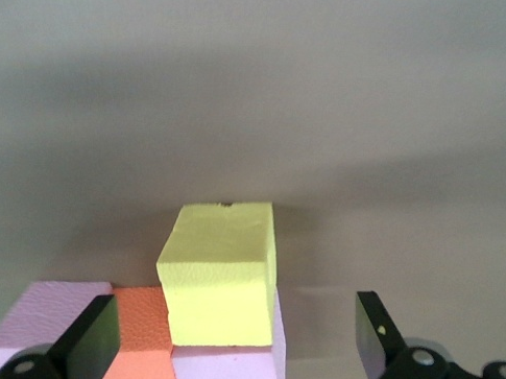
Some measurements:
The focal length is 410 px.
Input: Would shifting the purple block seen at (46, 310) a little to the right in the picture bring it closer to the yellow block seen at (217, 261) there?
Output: yes
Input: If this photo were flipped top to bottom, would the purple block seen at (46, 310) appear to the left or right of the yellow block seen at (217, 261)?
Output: left
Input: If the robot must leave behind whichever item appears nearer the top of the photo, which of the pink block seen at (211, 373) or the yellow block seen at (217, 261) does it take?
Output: the pink block
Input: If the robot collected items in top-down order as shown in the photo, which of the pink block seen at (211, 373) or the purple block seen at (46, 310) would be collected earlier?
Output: the purple block
